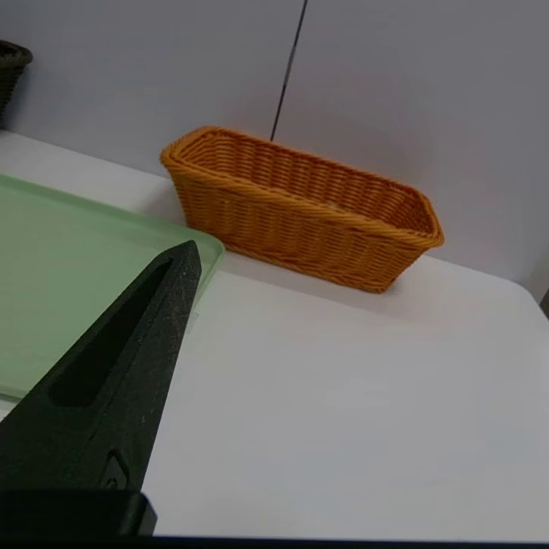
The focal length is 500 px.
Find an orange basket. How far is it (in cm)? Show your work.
Position in the image: (302, 222)
Edge pixels: (165, 169), (427, 252)
Size in the image = √((427 − 165)² + (252 − 169)²) = 275 px
Physical size ≈ 26.3 cm
Distance = focal length × physical size ÷ size in the image = 500 × 26.3 ÷ 275 = 47.8 cm
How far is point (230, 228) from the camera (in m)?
0.508
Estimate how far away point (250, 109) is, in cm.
62.1
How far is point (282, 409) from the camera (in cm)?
34.1
